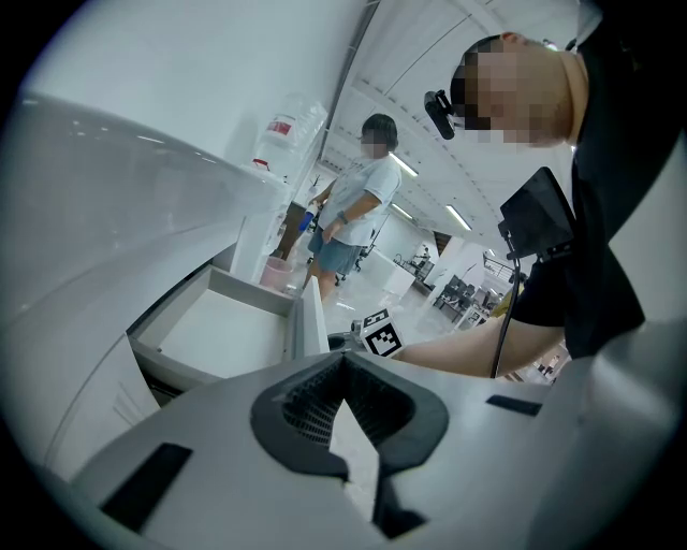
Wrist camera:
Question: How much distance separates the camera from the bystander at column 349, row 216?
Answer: 101.9 cm.

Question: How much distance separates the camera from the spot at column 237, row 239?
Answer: 32.1 cm.

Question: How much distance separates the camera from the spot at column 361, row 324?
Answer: 30.5 cm.

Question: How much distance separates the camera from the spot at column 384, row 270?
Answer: 385.7 cm.

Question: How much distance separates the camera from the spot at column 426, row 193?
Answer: 443.5 cm.

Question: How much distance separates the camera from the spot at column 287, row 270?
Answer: 141.5 cm.

